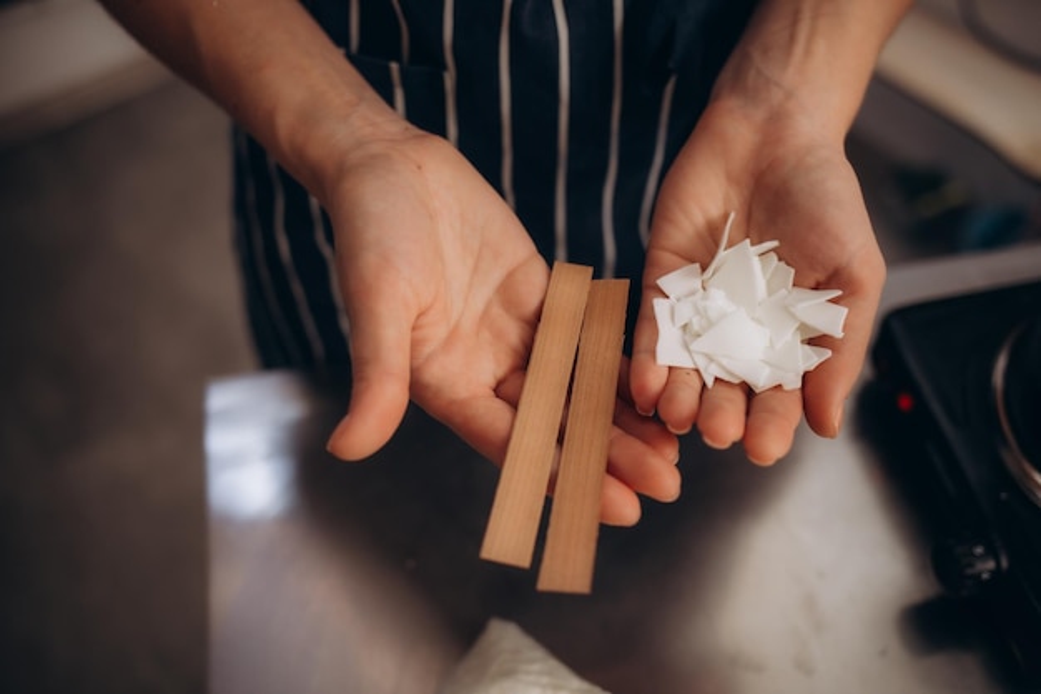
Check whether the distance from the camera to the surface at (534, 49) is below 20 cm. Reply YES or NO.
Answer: NO.
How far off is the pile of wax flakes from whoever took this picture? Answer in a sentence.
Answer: The distance from the camera to the pile of wax flakes is 40.3 cm.
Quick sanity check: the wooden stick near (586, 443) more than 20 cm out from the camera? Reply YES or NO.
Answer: YES.
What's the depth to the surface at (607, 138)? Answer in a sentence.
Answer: The surface at (607, 138) is at a depth of 48.1 cm.
